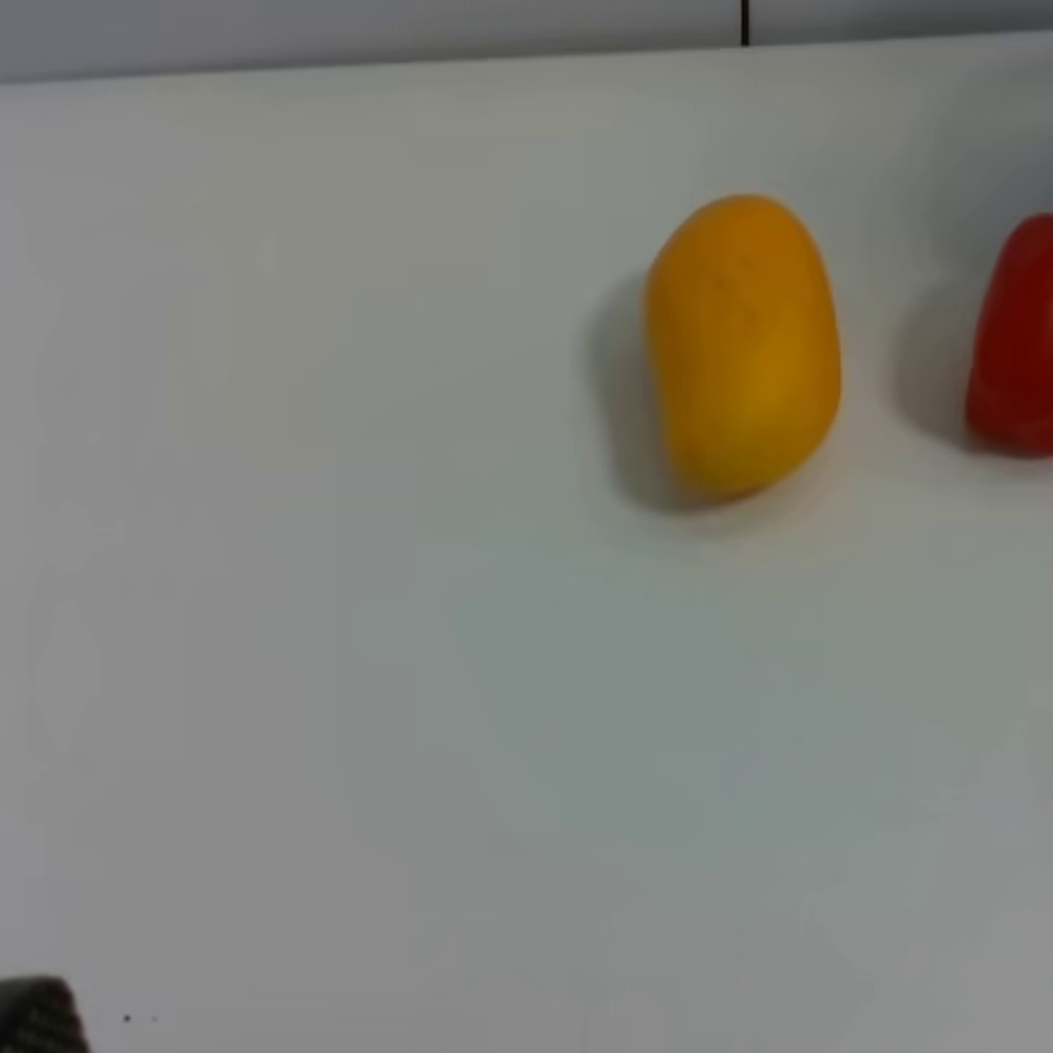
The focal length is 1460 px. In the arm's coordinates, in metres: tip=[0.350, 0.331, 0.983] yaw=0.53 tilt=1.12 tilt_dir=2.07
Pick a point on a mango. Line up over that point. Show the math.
Mango: pixel (745, 344)
Spot straight below the gripper: below the picture
Error right in the picture ≈ 0.011 m
Error up in the picture ≈ 0.247 m
Picture right, in the arm's axes = (cos(yaw), sin(yaw)) = (cos(0.53), sin(0.53)) = (0.863, 0.506)
Picture up, in the arm's axes = (-sin(yaw), cos(yaw)) = (-0.506, 0.863)
Move = error right × picture right + error up × picture up = 0.011 × (0.863, 0.506) + 0.247 × (-0.506, 0.863) = (-0.115, 0.219) m
Goal = tip + move = (0.350, 0.331) + (-0.115, 0.219) = (0.235, 0.550) m
Length of the move = √((-0.115)² + 0.219²) = 0.247 m
Already lined up (within 0.02 m)? 0.247 ≥ 0.02, so no
